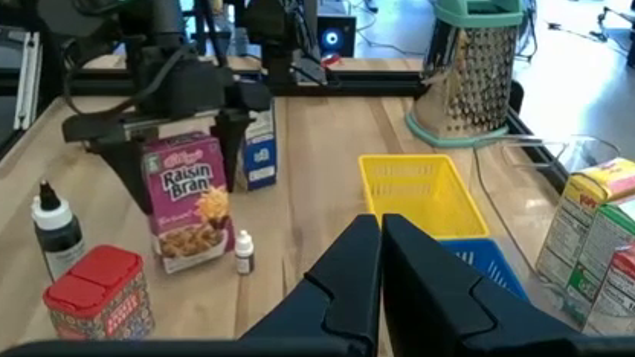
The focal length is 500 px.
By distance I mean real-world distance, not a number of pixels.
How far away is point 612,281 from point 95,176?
0.58 meters

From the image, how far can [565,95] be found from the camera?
289.3 cm

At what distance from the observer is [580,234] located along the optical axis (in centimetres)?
41.2

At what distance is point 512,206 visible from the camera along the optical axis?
0.61 metres

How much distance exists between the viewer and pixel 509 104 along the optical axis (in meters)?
0.75

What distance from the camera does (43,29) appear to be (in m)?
0.76

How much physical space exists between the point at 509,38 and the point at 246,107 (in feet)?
1.36

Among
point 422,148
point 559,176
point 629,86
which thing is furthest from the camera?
point 629,86

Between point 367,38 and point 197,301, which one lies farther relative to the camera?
point 367,38

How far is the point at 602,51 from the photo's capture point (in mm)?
3575

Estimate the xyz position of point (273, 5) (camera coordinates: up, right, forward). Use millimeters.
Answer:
(260, -64, 739)

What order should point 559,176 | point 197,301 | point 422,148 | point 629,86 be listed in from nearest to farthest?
point 197,301 → point 559,176 → point 422,148 → point 629,86

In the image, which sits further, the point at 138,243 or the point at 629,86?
the point at 629,86

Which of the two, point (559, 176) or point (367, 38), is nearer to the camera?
point (559, 176)

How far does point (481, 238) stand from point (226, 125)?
26.4 centimetres

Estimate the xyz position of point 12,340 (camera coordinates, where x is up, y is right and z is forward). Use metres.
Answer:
(-0.135, -0.253, 0.428)

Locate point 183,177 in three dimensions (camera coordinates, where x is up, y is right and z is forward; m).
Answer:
(0.001, -0.121, 0.460)

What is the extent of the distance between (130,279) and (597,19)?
4.50m

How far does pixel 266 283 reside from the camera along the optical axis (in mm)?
493

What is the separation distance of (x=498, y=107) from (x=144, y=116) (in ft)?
1.72

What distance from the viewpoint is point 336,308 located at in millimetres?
66

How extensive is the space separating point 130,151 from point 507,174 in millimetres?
482

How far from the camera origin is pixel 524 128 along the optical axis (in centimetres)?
75.3
